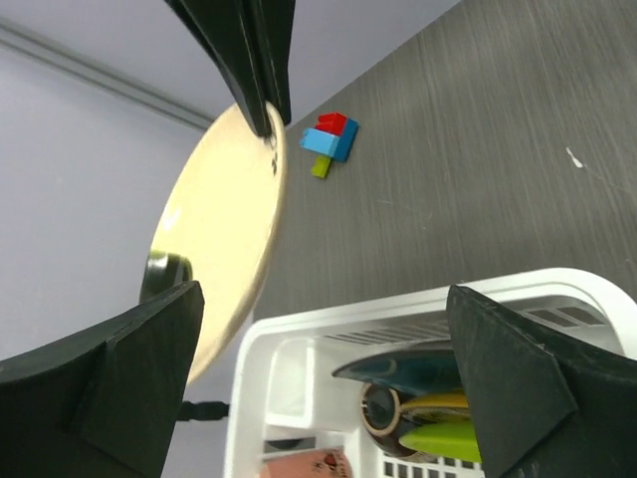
[request] Please determine how far apart the spot at pixel <224, 289> and the spot at pixel <185, 298> are. Answer in inches. Format: JSON
[reply] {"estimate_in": 3.0}
[request] What distance is the spot at pixel <393, 263> from the camera at in inches? Format: JSON
[reply] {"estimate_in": 21.6}
[request] Tell me how far into the scene the spot at pixel <224, 289> sits, measured from the camera. Answer in inches. Format: JSON
[reply] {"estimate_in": 8.2}
[request] Depth to the spot at pixel <449, 83>, please. Answer in inches. Format: JSON
[reply] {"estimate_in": 21.6}
